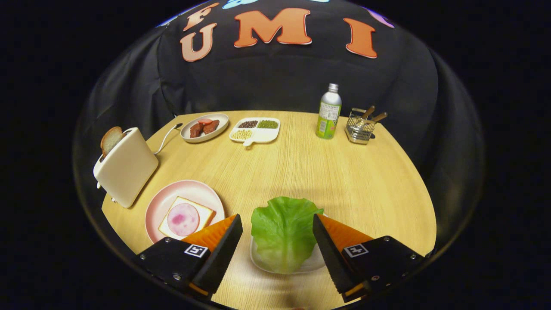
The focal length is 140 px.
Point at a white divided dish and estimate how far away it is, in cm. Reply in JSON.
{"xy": [264, 134], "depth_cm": 42.4}
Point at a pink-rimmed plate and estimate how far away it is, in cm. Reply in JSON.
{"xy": [192, 190], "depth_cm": 26.7}
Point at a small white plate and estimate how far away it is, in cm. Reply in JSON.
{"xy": [213, 116], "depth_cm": 55.2}
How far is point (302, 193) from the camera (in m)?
0.281
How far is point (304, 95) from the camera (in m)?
0.602
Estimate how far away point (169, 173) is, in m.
0.323
